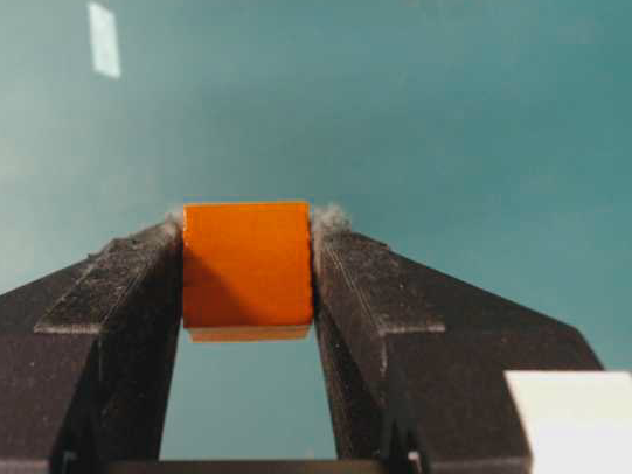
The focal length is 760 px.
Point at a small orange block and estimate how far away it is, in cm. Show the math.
Pixel: (247, 251)
Opposite edges: (183, 273), (309, 270)
Size in the image = √((309 − 183)² + (273 − 270)²) = 126 px
Real size ≈ 2.6 cm
Distance from the camera = focal length × real size ÷ size in the image = 760 × 2.6 ÷ 126 = 15.7 cm
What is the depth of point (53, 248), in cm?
32.9
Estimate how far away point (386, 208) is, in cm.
32.1
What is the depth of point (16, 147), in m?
0.346
